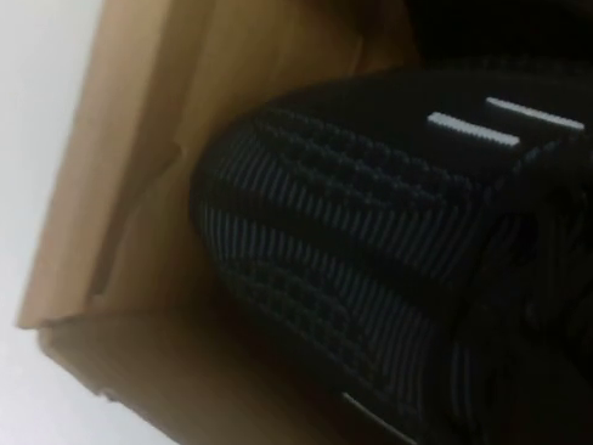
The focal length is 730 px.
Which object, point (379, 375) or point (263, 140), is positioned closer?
point (379, 375)

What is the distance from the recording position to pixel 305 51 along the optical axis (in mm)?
259

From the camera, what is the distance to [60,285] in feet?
0.673

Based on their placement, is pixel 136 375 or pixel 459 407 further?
pixel 136 375

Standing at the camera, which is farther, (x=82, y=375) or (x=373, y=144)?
(x=82, y=375)

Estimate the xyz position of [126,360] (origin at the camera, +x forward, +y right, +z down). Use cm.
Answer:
(20.8, -4.9, 4.0)

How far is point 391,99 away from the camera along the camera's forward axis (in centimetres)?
16.5

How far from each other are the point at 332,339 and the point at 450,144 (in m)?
0.047

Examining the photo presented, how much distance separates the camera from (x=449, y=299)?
0.134 metres

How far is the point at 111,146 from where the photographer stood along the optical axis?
204 mm

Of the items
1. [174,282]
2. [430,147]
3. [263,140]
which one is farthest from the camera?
[174,282]

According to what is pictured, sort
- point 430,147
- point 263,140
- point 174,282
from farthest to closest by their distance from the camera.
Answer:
point 174,282
point 263,140
point 430,147

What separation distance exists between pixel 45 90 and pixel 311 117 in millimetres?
263

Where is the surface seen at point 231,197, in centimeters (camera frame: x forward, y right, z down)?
(18.1, -1.6, -0.6)

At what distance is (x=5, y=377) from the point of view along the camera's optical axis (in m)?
0.397

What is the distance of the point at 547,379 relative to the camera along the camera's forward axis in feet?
0.316

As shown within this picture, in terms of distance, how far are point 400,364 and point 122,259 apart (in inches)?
4.23

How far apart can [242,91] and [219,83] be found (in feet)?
0.041

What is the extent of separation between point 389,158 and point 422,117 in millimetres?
12

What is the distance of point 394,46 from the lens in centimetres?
28.0

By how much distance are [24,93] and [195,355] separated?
0.242m

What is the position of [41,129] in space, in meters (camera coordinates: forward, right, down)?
(0.392, -0.137, -0.050)

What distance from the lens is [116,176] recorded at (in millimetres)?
205
